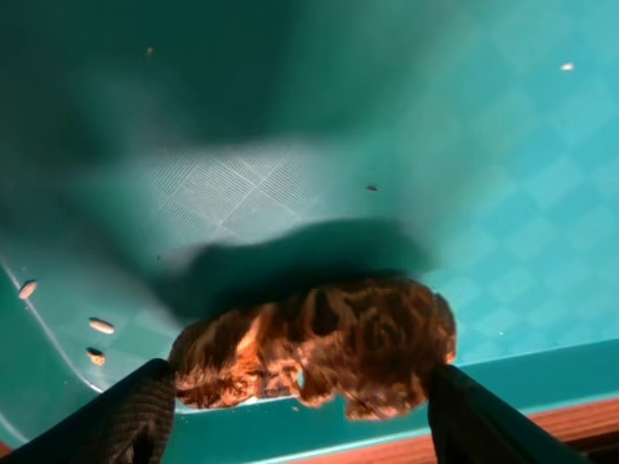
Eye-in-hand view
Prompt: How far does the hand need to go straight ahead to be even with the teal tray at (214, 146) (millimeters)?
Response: 9 mm

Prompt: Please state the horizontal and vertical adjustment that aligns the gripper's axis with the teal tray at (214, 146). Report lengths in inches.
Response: 0.6 in to the left, then 2.0 in up

